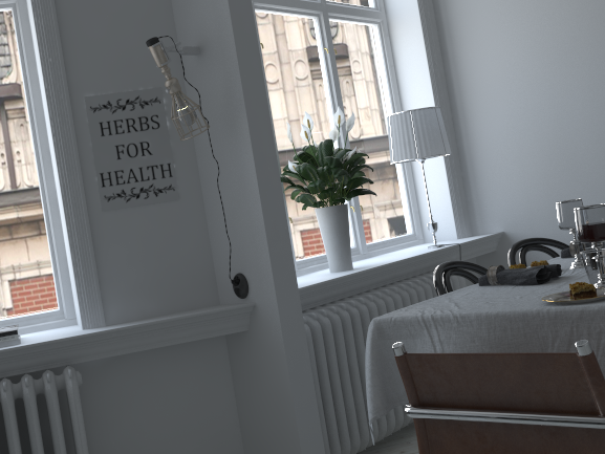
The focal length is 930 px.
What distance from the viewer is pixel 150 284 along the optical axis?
3659mm

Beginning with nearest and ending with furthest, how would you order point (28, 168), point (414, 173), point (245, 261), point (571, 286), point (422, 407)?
1. point (422, 407)
2. point (571, 286)
3. point (245, 261)
4. point (28, 168)
5. point (414, 173)

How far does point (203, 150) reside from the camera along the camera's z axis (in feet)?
12.1

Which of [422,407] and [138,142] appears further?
[138,142]

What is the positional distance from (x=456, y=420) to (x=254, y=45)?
1.97m

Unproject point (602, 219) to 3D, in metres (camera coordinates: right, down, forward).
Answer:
(0.74, -0.02, 2.35)

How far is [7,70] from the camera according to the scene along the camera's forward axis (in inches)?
152

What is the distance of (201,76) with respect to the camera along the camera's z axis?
3.65 m

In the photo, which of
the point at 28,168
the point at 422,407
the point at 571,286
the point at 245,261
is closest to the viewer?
the point at 422,407

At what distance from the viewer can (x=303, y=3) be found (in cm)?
502

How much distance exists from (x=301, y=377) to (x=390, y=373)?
1.12 meters

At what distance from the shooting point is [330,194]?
4499 mm

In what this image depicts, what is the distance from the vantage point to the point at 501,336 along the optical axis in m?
2.27

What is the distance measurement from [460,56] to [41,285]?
307 cm

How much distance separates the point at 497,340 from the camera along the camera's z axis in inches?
89.7

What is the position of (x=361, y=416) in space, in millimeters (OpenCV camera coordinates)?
(254, 830, 4133)

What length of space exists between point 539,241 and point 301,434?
120cm

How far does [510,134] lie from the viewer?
18.6ft

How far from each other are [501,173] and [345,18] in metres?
1.34

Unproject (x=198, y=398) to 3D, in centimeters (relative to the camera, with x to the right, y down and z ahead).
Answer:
(-41, 68, 370)

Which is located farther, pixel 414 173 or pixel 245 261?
pixel 414 173

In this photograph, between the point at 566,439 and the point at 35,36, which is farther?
the point at 35,36

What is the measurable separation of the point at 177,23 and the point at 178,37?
5cm
